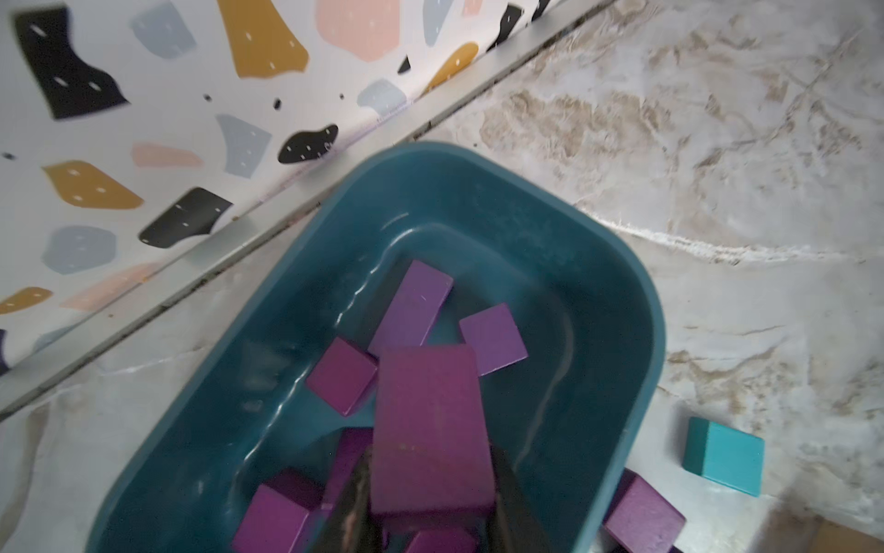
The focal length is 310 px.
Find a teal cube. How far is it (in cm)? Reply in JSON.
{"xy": [723, 452], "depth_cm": 16.5}
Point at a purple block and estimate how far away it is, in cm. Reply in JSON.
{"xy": [431, 461], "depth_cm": 7.3}
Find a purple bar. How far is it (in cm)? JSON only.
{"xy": [489, 331], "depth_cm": 16.4}
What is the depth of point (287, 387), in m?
0.185
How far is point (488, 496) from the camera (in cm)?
6.9
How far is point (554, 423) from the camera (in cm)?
17.4
